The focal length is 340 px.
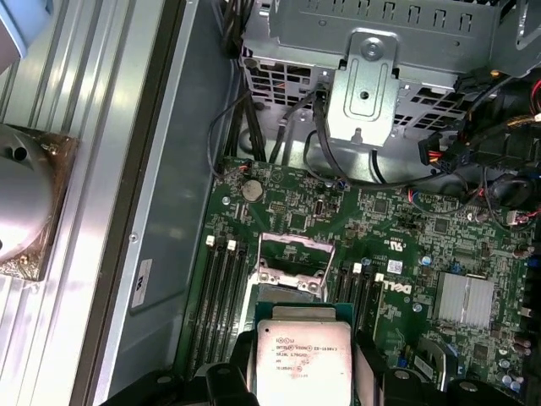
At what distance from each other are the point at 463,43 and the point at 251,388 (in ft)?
0.883

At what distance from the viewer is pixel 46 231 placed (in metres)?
0.350

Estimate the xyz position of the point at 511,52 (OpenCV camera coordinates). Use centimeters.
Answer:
(15.8, -10.2, 21.5)

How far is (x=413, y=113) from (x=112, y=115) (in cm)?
30.8

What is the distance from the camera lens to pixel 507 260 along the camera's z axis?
30.7 centimetres

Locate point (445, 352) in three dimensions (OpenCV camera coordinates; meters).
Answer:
(0.132, 0.107, 0.248)

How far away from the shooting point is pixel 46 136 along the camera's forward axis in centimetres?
36.0

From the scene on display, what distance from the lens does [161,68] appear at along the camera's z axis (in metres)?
0.186

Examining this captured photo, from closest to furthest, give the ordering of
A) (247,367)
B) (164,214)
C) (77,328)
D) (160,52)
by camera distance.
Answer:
(247,367) → (160,52) → (164,214) → (77,328)

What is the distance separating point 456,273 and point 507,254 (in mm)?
51

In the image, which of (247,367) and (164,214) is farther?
(164,214)

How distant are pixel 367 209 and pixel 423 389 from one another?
232 millimetres

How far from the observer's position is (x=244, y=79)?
12.11 inches

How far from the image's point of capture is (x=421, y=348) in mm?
277

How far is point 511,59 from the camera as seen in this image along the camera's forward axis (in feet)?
0.698

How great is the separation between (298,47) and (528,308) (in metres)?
0.303

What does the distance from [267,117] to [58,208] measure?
9.60 inches

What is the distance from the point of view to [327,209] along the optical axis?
0.321m

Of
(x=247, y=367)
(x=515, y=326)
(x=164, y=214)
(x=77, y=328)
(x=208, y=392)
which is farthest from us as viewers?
(x=77, y=328)

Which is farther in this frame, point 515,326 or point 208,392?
point 515,326

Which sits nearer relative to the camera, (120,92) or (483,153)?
(483,153)

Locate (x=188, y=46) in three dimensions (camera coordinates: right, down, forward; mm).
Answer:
(-46, -93, 190)

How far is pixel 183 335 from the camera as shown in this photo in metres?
0.319
